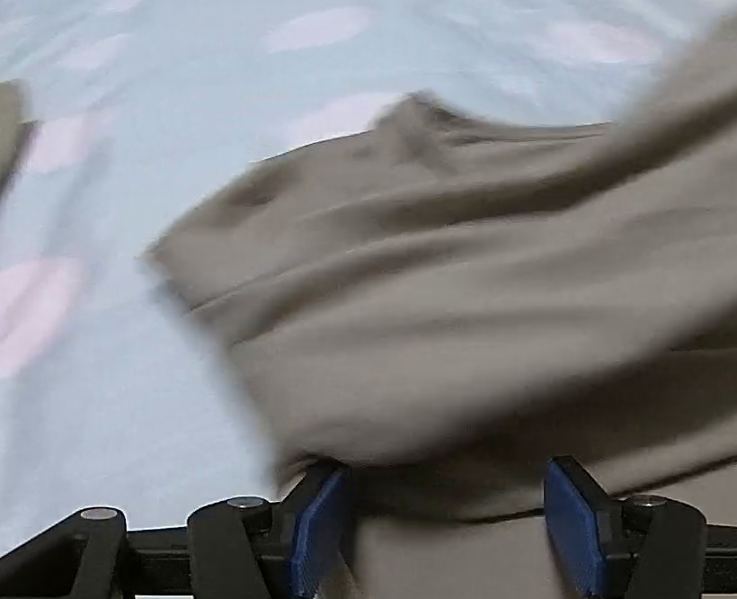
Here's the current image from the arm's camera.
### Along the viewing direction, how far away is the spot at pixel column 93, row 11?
57.0 centimeters

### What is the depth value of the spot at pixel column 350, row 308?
19.1 centimeters

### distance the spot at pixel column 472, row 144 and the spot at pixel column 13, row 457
22.2 centimeters

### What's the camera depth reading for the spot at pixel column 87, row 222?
29.9 centimeters

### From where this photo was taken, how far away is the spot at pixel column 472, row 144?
28.6 centimeters

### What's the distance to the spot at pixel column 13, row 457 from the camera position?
20.7 centimeters

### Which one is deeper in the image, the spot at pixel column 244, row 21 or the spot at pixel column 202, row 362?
the spot at pixel column 244, row 21

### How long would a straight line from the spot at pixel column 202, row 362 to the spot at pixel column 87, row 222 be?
12.0 centimeters

